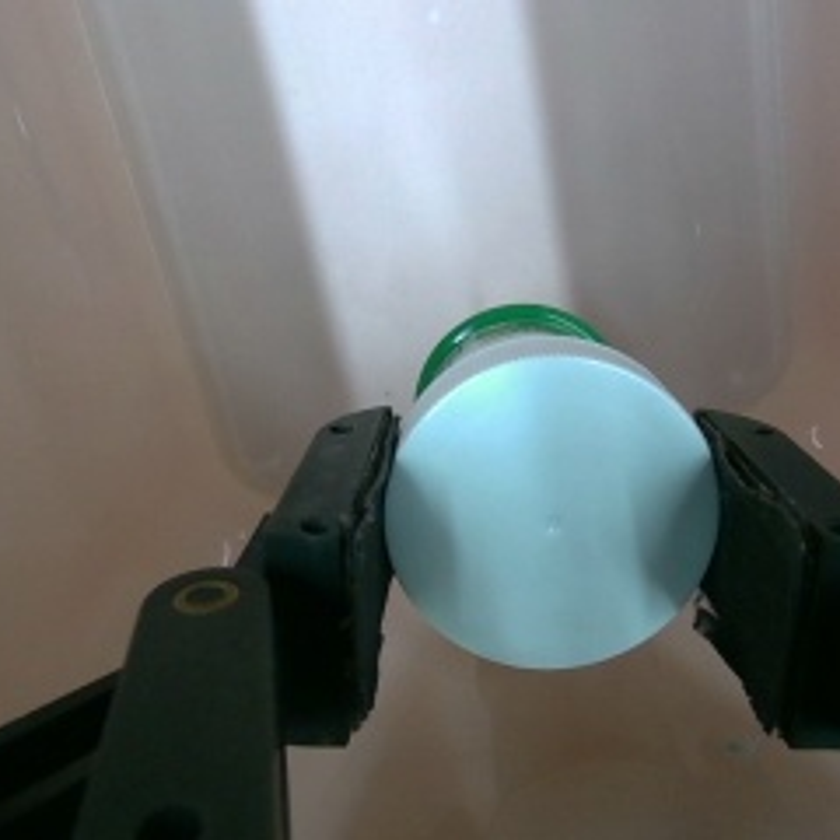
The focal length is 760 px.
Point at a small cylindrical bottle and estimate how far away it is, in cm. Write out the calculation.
Position in the image: (547, 526)
Edges: (393, 466), (710, 538)
Apparent span = sqrt((710 - 393)**2 + (538 - 466)**2) = 325 px
True span ~ 3.8 cm
Distance = focal length * true span / apparent span = 760 * 3.8 / 325 = 8.9 cm
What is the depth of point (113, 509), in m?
0.191
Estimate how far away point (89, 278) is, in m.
0.173
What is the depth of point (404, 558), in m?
0.090
